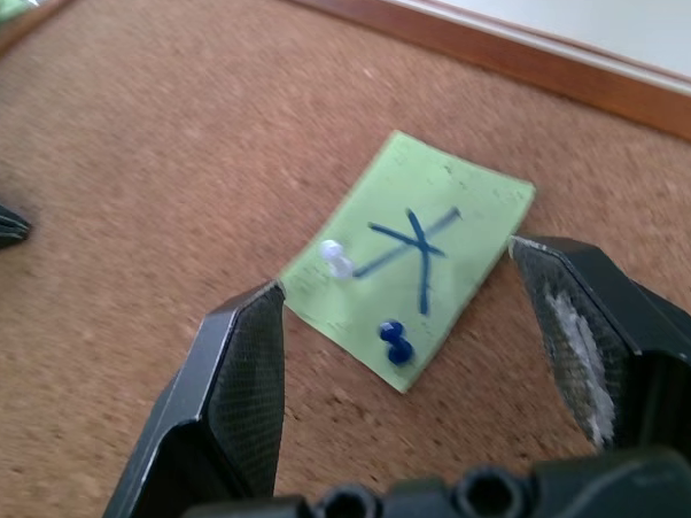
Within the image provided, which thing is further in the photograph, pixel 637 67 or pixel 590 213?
pixel 637 67

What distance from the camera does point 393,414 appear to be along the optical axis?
13.6 cm

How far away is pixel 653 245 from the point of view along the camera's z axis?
0.153 metres

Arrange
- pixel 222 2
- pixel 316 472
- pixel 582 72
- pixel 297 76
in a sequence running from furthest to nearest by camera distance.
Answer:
pixel 222 2
pixel 297 76
pixel 582 72
pixel 316 472

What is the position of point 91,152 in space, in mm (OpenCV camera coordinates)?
(-113, -47, 200)

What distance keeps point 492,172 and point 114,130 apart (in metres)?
0.166

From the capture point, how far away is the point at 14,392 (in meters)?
0.151

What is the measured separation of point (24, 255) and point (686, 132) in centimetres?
25.8

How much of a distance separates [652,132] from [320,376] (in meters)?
0.155

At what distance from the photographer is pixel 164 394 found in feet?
0.226

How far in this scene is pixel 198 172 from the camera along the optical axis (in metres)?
0.187

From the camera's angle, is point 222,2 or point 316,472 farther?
point 222,2

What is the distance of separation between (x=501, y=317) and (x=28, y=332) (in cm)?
16.5

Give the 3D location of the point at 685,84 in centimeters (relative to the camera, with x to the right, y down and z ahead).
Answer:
(13.7, -7.0, 18.0)

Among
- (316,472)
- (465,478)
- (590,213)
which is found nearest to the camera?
(465,478)

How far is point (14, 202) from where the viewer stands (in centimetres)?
19.1

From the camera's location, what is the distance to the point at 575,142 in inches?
6.85

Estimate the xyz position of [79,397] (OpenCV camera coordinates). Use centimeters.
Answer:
(-8.7, 4.6, 14.8)

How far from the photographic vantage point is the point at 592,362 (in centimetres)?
7.0

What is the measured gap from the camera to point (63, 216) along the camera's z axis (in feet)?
0.604

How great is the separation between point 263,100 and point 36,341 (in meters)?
0.131

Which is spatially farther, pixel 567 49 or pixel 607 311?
pixel 567 49

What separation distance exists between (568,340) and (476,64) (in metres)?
0.155
